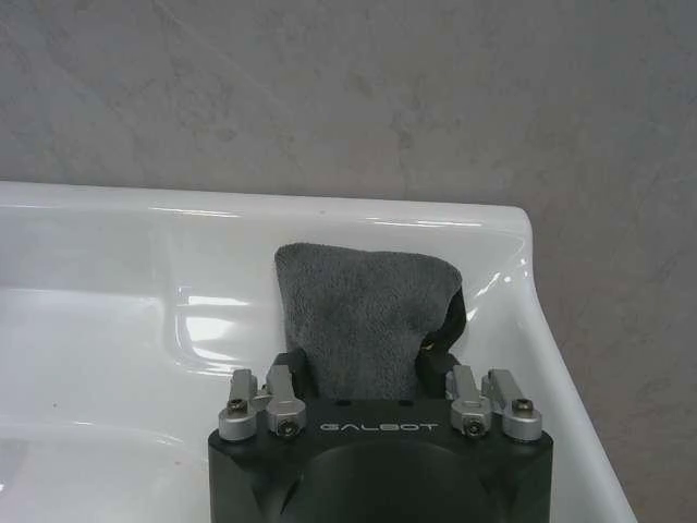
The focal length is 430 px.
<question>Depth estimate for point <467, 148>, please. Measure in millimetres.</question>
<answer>253 millimetres</answer>
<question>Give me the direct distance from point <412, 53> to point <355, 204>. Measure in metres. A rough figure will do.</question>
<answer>0.09 metres</answer>
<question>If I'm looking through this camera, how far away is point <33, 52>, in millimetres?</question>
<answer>221 millimetres</answer>
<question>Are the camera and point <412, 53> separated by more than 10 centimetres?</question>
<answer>Yes</answer>
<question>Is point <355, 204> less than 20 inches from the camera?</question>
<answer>Yes</answer>
